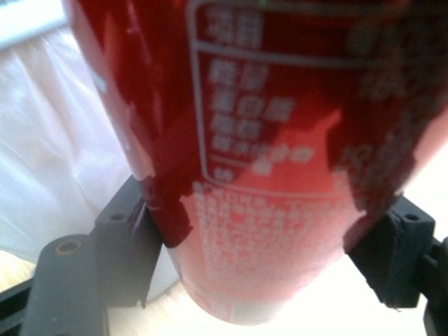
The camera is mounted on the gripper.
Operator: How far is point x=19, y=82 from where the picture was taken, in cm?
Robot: 12.9
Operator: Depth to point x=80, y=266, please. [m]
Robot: 0.059
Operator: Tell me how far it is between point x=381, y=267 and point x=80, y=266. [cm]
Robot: 6.9
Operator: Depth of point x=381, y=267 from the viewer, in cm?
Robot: 7.6
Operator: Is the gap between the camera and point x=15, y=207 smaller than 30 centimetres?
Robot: Yes.
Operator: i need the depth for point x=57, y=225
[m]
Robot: 0.157
